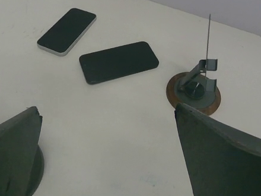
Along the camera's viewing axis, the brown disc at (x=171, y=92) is 41.3 centimetres out.
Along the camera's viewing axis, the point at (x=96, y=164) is 34.1 centimetres out.
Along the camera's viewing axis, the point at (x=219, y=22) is 54.0 centimetres out.
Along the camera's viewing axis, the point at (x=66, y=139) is 35.8 centimetres out.
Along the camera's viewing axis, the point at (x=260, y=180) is 7.1 centimetres out.
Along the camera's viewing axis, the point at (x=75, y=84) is 41.7 centimetres out.
